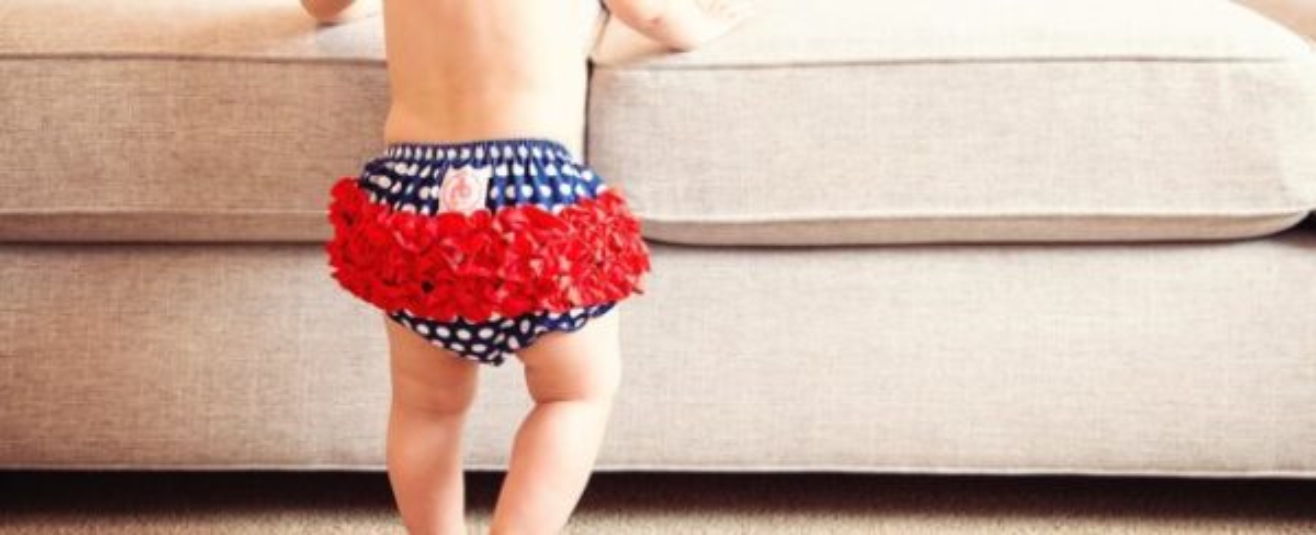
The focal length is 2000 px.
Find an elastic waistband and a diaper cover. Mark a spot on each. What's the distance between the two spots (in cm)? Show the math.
Elastic waistband: pixel (479, 152), depth ≈ 164.5 cm
Diaper cover: pixel (483, 242), depth ≈ 160.9 cm
Gap across the image ≈ 7.5 cm
Depth gap = 164.5 - 160.9 = 3.6 cm
Distance = √(gap across the image² + depth gap²) = √(7.5² + 3.6²) = 8.3 cm
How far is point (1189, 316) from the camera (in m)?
1.924
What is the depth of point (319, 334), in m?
1.947
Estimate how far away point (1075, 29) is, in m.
1.906
